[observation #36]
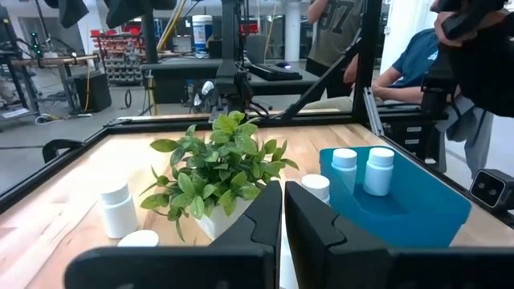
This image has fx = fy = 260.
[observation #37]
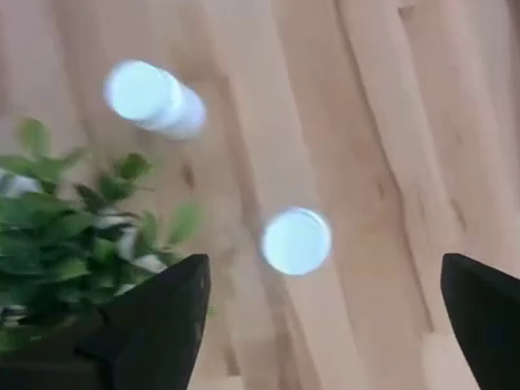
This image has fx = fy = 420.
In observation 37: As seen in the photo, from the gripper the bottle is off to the left.
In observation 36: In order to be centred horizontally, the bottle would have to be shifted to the left.
